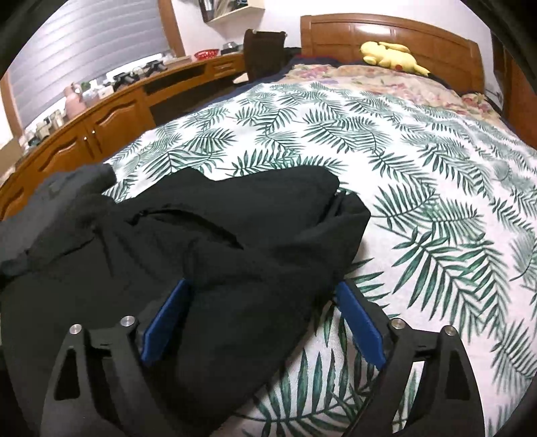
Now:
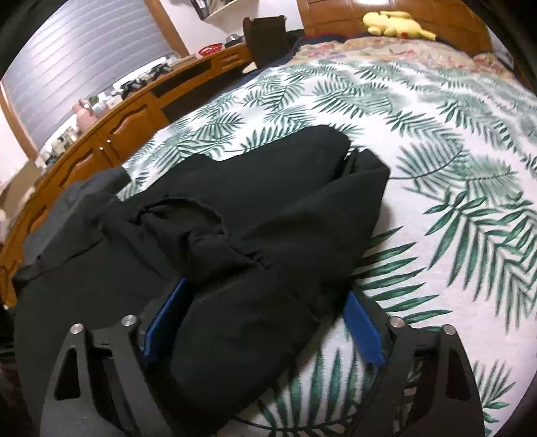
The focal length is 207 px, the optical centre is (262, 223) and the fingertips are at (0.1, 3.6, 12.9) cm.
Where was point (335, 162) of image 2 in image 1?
[325, 200]
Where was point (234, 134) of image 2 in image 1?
[225, 151]
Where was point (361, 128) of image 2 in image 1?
[346, 164]
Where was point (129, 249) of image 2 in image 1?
[123, 249]
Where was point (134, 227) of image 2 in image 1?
[130, 229]
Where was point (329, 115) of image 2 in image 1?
[317, 146]
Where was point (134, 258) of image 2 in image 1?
[129, 258]
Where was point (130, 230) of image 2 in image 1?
[125, 231]
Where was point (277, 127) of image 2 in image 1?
[267, 151]
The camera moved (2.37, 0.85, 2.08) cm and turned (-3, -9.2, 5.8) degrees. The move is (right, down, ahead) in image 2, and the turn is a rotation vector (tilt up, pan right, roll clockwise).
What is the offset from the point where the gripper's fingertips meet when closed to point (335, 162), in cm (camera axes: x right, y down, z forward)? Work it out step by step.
In image 1: (325, 200)
Lens distortion: too large to triangulate
Depth by eye ≈ 13.9 cm
Right of the camera ≈ 5.2 cm
Down from the camera ≈ -4.3 cm
Offset = (right, down, depth) − fingertips = (5.2, -4.3, 13.9) − (0.1, 3.6, 12.9) = (5.1, -7.9, 1.0) cm
Between the fingers? no
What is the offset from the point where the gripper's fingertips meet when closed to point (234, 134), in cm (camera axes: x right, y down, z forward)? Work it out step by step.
In image 1: (225, 151)
Lens distortion: small
Without the rotation = (225, 151) rotated by (3, 9.2, -5.8) degrees = (251, 143)
Shift in x = 251 − 234 = 17 px
Pixels from centre = 251 − 262 = -11 px
Depth = (focal length × move right − pixels from centre × move ahead) / shift = (207 × 2.37 − (-11) × 2.08) / 17 = (490.59 − (-22.88)) / 17 = 513.47 / 17 = 30.2 cm
Right of the camera ≈ -4.5 cm
Down from the camera ≈ -13.9 cm
Offset = (right, down, depth) − fingertips = (-4.5, -13.9, 30.2) − (0.1, 3.6, 12.9) = (-4.6, -17.5, 17.3) cm
Between the fingers? no
